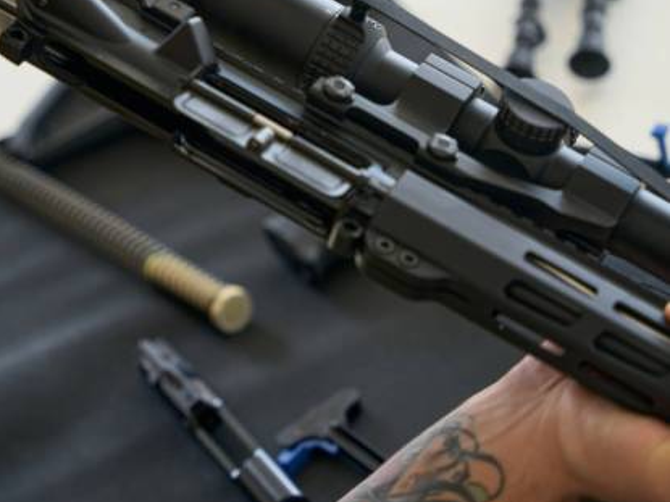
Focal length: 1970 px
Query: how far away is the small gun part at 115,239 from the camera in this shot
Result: ~4.3 ft
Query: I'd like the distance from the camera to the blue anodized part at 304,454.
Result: ~3.9 ft
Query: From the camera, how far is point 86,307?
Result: ~4.3 ft
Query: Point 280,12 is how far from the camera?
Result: ~3.4 ft
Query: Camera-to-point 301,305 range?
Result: ~4.2 ft
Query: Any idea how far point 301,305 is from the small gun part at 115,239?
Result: ~0.5 ft
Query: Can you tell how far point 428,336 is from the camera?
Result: ~4.1 ft
